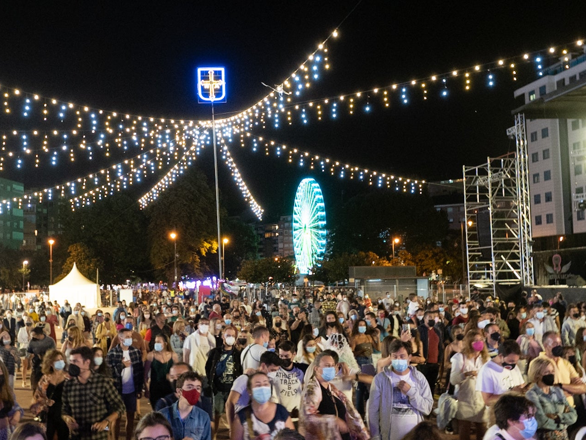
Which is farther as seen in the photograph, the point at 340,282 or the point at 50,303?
the point at 340,282

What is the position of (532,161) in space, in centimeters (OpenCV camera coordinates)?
(1818, -444, 5333)

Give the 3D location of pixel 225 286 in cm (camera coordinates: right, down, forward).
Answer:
(-341, 336, 3439)

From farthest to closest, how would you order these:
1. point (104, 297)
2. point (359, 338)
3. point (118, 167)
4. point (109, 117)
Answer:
point (104, 297) > point (118, 167) > point (109, 117) > point (359, 338)

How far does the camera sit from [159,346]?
8.26 m

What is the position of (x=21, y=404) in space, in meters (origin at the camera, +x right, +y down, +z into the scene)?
(-4.84, 3.29, 11.93)

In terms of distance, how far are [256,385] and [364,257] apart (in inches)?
2030

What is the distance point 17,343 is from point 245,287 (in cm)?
1951

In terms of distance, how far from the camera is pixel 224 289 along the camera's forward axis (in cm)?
3240

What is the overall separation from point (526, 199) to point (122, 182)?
776 inches

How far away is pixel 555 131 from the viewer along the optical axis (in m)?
50.6

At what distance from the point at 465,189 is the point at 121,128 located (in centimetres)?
1827

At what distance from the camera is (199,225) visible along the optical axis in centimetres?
5592

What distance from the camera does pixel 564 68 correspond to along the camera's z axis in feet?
163

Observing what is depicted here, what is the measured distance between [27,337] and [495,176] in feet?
83.5

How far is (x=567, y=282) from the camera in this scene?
3015 cm

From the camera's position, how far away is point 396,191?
73674mm

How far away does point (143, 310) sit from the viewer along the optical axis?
17.7 m

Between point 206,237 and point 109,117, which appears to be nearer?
point 109,117

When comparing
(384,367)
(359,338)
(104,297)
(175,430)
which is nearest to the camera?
(175,430)

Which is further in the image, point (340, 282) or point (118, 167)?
point (340, 282)

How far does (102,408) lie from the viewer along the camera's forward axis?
596 centimetres

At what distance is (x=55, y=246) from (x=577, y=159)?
50832mm
